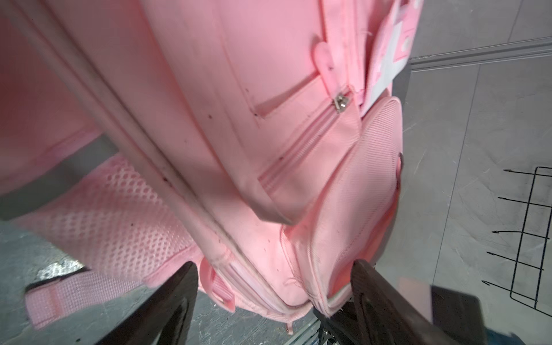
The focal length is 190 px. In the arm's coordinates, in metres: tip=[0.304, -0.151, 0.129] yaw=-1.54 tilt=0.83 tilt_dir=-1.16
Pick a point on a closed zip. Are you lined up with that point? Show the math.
Closed zip: pixel (301, 149)
Going straight down, the gripper lands at: (247, 255)
Offset right in the image ≈ 0.025 m
Offset up in the image ≈ 0.055 m
Image right, in the arm's axes = (cos(yaw), sin(yaw)) = (cos(-1.54), sin(-1.54)) = (0.031, -1.000)
Image up, in the arm's axes = (-sin(yaw), cos(yaw)) = (1.000, 0.031)
Move = offset right · image right + offset up · image up = 0.025 · (0.031, -1.000) + 0.055 · (1.000, 0.031) = (0.056, -0.023) m
New position = tip + move = (0.304, -0.151) + (0.056, -0.023) = (0.360, -0.174) m
Distance to move = √(0.056² + (-0.023)²) = 0.061 m
Lined up (within 0.02 m)? 0.061 ≥ 0.02, so no
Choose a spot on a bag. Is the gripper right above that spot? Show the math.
Bag: pixel (239, 119)
Going straight down, the gripper lands at: (247, 255)
Offset right in the image ≈ -0.012 m
Offset up in the image ≈ 0.069 m
Image right, in the arm's axes = (cos(yaw), sin(yaw)) = (cos(-1.54), sin(-1.54)) = (0.031, -1.000)
Image up, in the arm's axes = (-sin(yaw), cos(yaw)) = (1.000, 0.031)
Move = offset right · image right + offset up · image up = -0.012 · (0.031, -1.000) + 0.069 · (1.000, 0.031) = (0.069, 0.014) m
New position = tip + move = (0.304, -0.151) + (0.069, 0.014) = (0.373, -0.137) m
Distance to move = √(0.069² + 0.014²) = 0.070 m
Lined up (within 0.02 m)? 0.070 ≥ 0.02, so no
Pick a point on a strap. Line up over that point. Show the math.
Strap: pixel (59, 295)
Going straight down, the gripper lands at: (247, 255)
Offset right in the image ≈ -0.080 m
Offset up in the image ≈ -0.039 m
Image right, in the arm's axes = (cos(yaw), sin(yaw)) = (cos(-1.54), sin(-1.54)) = (0.031, -1.000)
Image up, in the arm's axes = (-sin(yaw), cos(yaw)) = (1.000, 0.031)
Move = offset right · image right + offset up · image up = -0.080 · (0.031, -1.000) + (-0.039) · (1.000, 0.031) = (-0.041, 0.079) m
New position = tip + move = (0.304, -0.151) + (-0.041, 0.079) = (0.263, -0.072) m
Distance to move = √((-0.041)² + 0.079²) = 0.089 m
Lined up already (within 0.02 m)? 0.089 ≥ 0.02, so no
